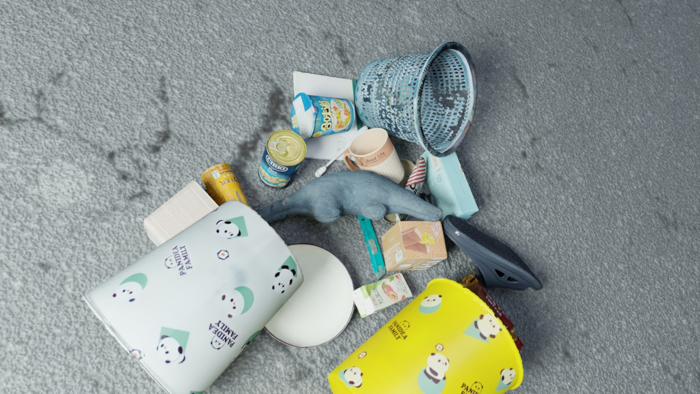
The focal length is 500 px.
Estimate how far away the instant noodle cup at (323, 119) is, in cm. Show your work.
Opposite edges: (290, 116), (356, 116)
True size: about 13.8 cm
Size in the image = 356 - 290 = 66 px
Depth = focal length * true size / size in the image = 500 * 13.8 / 66 = 104.5 cm
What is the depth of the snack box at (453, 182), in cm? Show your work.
Opposite edges: (424, 152), (469, 218)
True size: about 17.5 cm
Size in the image = sqrt((469 - 424)^2 + (218 - 152)^2) = 80 px
Depth = focal length * true size / size in the image = 500 * 17.5 / 80 = 109.4 cm
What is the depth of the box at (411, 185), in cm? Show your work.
Opposite edges: (419, 157), (400, 220)
True size: about 14.1 cm
Size in the image = sqrt((419 - 400)^2 + (220 - 157)^2) = 66 px
Depth = focal length * true size / size in the image = 500 * 14.1 / 66 = 106.8 cm
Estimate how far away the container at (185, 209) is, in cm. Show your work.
Opposite edges: (149, 238), (206, 192)
True size: about 12.9 cm
Size in the image = sqrt((206 - 149)^2 + (238 - 192)^2) = 73 px
Depth = focal length * true size / size in the image = 500 * 12.9 / 73 = 88.4 cm
